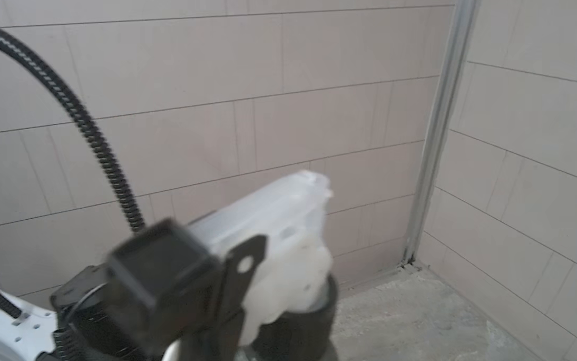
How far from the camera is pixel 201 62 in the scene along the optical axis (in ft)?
1.979

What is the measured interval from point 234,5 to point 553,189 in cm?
62.0

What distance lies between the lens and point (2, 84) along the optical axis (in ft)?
1.626

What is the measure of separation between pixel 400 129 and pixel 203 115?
0.443m

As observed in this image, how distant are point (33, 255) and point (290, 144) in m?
0.499

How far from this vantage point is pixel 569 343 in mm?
647

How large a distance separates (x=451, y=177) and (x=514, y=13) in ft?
1.011

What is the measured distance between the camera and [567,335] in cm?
65.1

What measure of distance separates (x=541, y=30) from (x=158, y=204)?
2.340 ft

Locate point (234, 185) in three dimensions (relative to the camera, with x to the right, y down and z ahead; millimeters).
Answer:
(-109, 14, 701)

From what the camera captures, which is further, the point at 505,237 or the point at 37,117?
the point at 505,237

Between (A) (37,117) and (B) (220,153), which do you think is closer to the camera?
(A) (37,117)

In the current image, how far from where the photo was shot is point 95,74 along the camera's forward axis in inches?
21.30

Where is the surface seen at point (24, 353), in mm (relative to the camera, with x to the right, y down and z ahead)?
(-242, 147, 293)

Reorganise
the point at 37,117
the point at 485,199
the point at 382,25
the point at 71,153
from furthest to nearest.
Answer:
1. the point at 485,199
2. the point at 382,25
3. the point at 71,153
4. the point at 37,117

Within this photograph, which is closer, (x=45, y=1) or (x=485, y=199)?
(x=45, y=1)

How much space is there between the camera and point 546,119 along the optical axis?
659 mm

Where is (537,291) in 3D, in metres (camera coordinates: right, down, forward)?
(0.489, 0.207, 0.695)

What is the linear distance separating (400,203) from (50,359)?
818mm

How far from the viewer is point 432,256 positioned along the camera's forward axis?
926 mm

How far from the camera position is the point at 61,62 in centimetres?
51.9

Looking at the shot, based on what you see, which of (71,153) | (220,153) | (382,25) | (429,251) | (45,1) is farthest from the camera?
(429,251)

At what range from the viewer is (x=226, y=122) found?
2.147 ft
